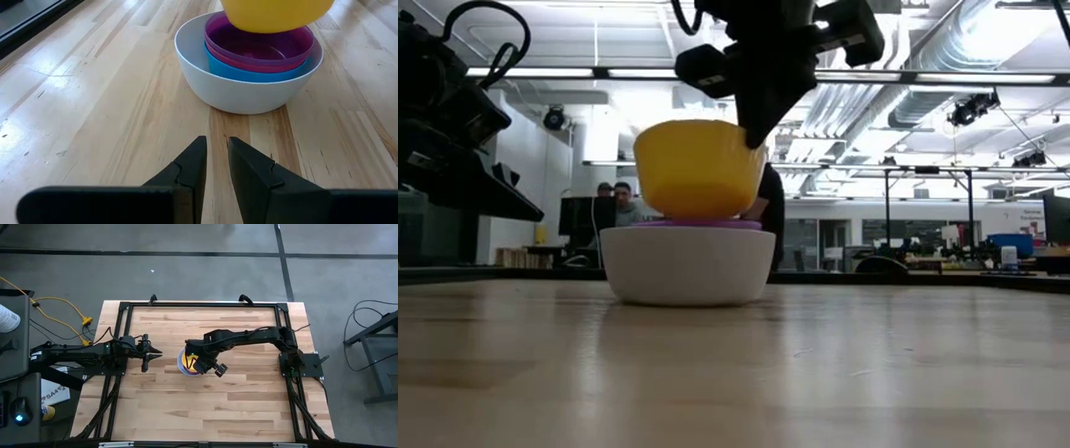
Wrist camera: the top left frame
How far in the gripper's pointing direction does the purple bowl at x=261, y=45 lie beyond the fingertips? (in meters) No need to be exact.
approx. 0.19m
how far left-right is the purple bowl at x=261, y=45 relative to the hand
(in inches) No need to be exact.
3in to the right
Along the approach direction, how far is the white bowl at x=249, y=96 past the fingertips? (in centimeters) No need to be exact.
approx. 8cm
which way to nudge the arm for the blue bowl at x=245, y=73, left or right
right
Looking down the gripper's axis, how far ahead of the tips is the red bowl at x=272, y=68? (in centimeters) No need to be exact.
approx. 10cm
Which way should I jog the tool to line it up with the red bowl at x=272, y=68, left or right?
right
